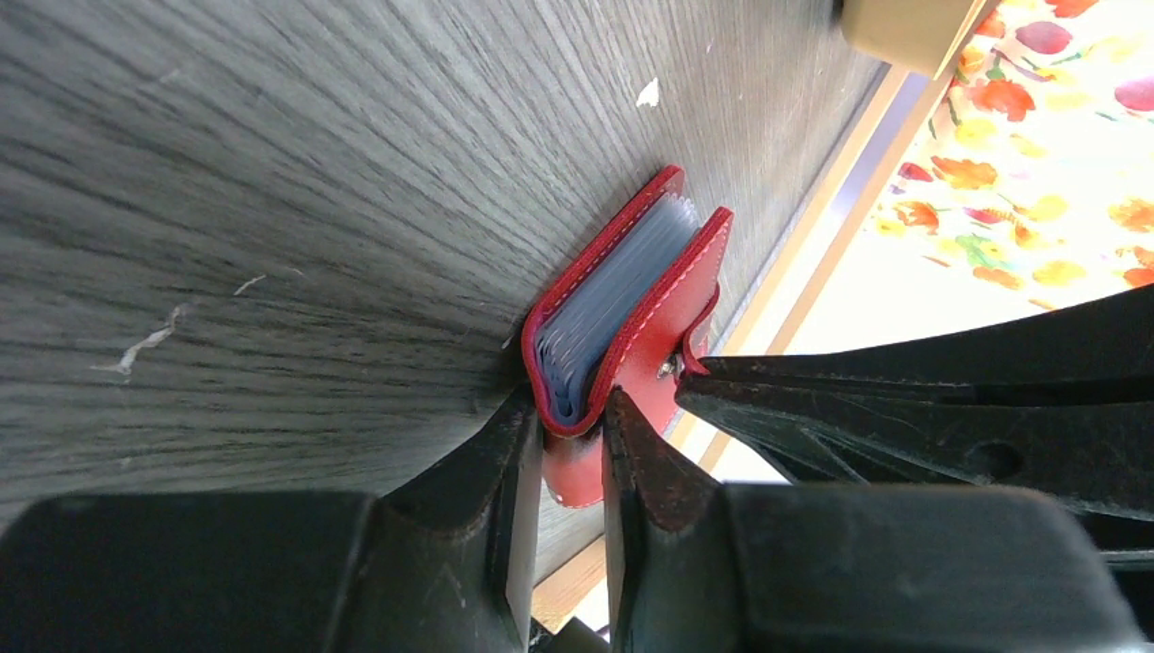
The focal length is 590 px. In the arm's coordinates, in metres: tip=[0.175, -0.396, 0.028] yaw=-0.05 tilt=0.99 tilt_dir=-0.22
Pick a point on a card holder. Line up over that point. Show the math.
Card holder: at (591, 353)
Spot straight below the gripper: (527, 376)
Offset right in the image: about 0.005 m
Offset up in the image: about 0.020 m
Image right, in the arm's axes = (cos(yaw), sin(yaw)) = (cos(-0.05), sin(-0.05)) = (0.999, -0.050)
Image up, in the arm's axes = (-sin(yaw), cos(yaw)) = (0.050, 0.999)
Move = offset right * image right + offset up * image up = 0.005 * (0.999, -0.050) + 0.020 * (0.050, 0.999) = (0.006, 0.020) m
New position = tip + move = (0.175, -0.396) + (0.006, 0.020) = (0.181, -0.376) m
Length of the move = sqrt(0.006^2 + 0.020^2) = 0.021 m
Lined up before moving (within 0.02 m)? 0.021 >= 0.02, so no
